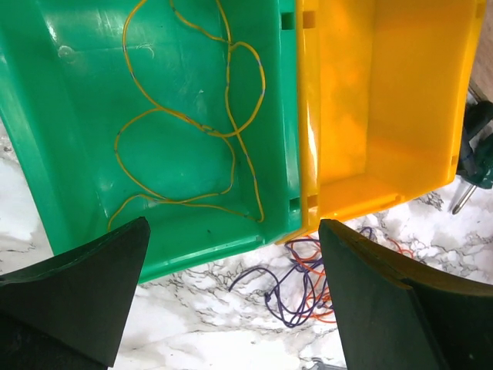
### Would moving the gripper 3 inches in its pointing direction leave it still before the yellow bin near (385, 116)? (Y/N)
Y

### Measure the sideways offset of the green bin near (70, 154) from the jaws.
Left by 3.4 inches

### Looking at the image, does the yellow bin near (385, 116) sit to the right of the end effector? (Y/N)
Y

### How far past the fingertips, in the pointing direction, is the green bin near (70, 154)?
About 1.2 inches

